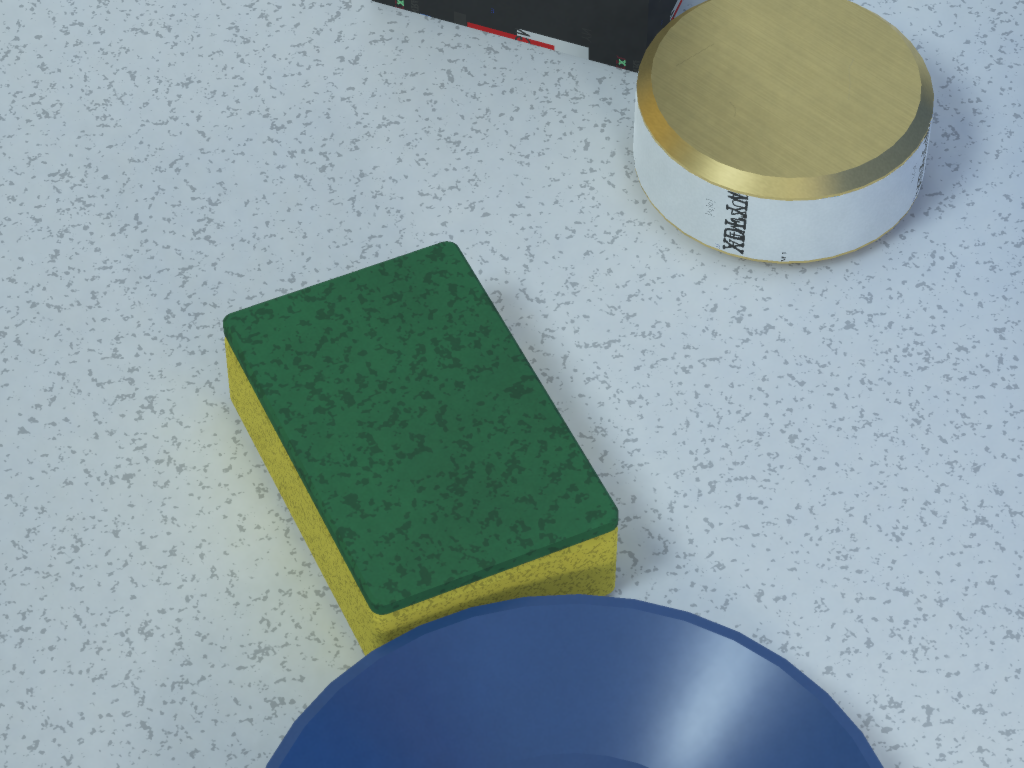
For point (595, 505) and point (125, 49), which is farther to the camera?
point (125, 49)

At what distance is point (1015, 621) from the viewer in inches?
32.62

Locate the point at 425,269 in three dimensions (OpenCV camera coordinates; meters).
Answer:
(-0.023, -0.031, 0.861)

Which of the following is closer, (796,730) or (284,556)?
(796,730)

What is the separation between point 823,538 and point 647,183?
0.421ft

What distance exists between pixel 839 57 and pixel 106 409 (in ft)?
0.761

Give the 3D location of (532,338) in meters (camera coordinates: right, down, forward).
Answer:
(0.006, -0.013, 0.890)

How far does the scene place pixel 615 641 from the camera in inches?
31.55

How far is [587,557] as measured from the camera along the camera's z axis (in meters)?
0.814

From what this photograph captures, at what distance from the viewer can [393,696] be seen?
2.595ft

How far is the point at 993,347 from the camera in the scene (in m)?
0.889

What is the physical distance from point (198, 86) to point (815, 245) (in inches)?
7.65

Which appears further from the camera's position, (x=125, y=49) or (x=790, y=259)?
(x=125, y=49)

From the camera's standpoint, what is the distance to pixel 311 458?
81.9 cm

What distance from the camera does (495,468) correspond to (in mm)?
817

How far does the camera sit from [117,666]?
0.818 metres

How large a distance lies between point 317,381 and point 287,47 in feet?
0.541
